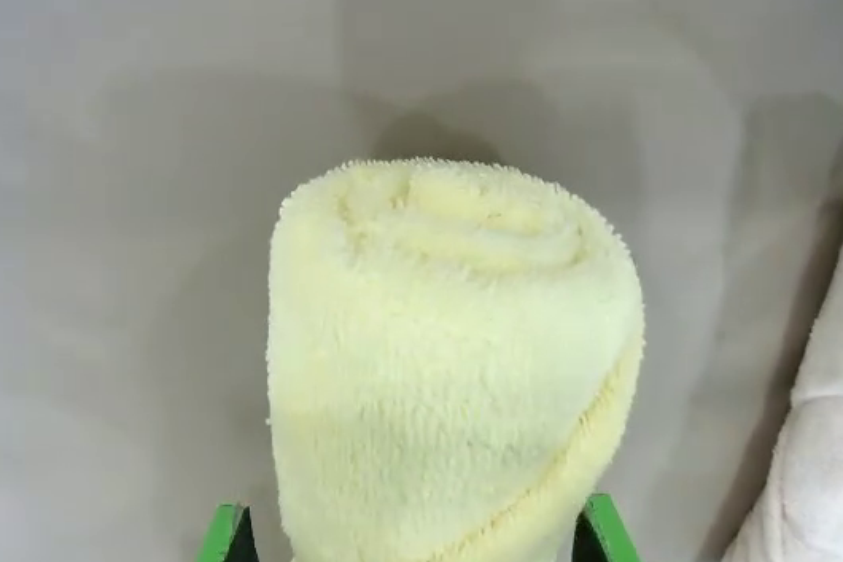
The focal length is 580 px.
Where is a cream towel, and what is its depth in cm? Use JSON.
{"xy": [837, 503], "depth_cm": 16.7}
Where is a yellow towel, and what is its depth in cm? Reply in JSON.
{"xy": [458, 312], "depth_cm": 8.9}
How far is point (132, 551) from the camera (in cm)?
19.7
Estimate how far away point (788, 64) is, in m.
0.14
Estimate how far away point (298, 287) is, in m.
0.10
